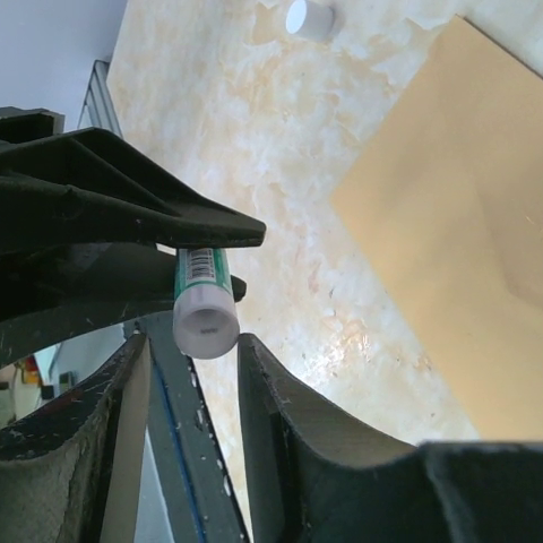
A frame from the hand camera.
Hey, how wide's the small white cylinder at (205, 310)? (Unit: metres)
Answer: 0.018 meters
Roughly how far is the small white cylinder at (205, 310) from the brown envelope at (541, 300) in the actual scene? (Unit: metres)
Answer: 0.133 meters
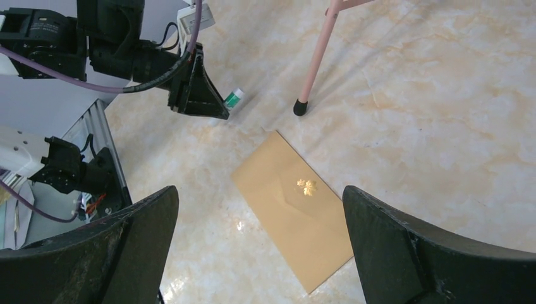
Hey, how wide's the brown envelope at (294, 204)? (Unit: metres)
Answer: 0.111 meters
